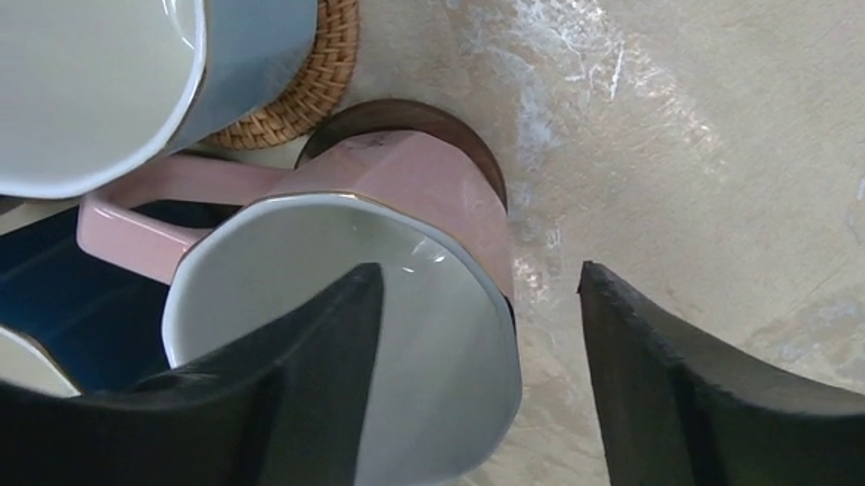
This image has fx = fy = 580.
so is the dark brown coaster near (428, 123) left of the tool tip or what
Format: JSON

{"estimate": true}

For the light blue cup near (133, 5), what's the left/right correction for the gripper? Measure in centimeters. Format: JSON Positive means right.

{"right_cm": -10}

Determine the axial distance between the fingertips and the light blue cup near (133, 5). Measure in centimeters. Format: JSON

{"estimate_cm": 8}

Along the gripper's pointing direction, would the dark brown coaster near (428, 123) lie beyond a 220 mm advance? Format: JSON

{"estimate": false}

